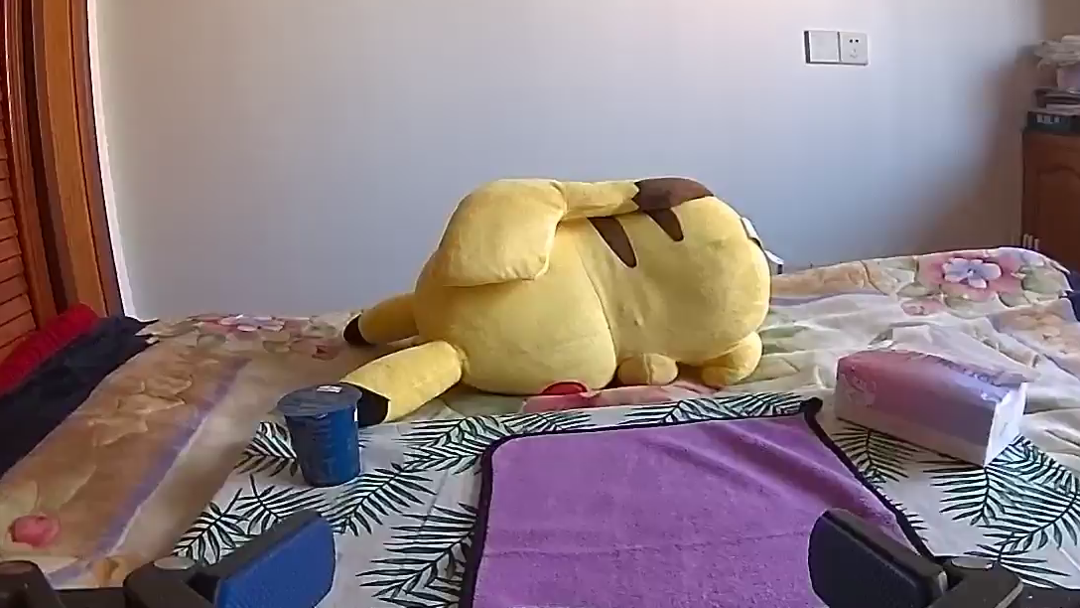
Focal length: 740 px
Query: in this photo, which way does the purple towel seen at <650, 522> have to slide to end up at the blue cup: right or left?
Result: left
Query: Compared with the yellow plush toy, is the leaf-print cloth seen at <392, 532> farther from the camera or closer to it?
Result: closer
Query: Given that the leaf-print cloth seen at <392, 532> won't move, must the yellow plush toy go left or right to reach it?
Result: left
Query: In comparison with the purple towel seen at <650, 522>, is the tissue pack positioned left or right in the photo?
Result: right
